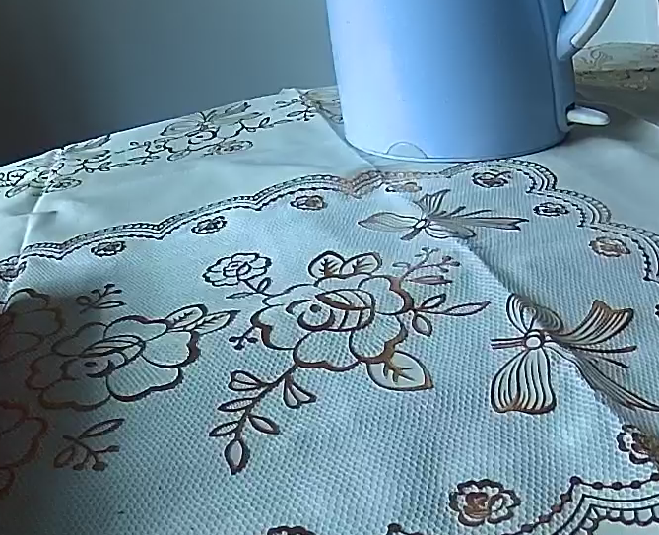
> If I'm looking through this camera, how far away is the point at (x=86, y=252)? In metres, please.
It's about 0.367 m away.
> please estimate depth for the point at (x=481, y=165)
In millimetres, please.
416 mm from the camera.
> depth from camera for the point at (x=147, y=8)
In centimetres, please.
It's roughly 104.4 cm from the lens.
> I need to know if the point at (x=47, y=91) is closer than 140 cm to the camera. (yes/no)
yes
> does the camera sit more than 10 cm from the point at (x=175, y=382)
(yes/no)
yes
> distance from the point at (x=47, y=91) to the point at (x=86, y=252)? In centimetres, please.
I get 87.9 cm.
